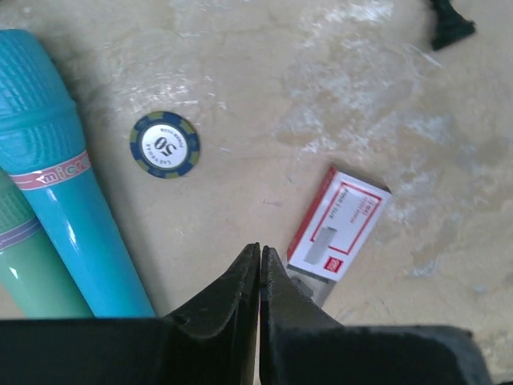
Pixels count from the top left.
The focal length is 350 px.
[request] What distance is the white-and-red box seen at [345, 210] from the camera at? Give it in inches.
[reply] 8.0 inches
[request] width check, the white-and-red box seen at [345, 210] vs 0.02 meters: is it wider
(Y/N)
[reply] Y
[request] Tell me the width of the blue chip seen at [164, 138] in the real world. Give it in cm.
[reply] 4.0 centimeters
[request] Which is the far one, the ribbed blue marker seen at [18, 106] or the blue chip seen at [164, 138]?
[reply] the blue chip
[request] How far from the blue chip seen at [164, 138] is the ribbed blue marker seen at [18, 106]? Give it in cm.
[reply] 6.8 centimeters
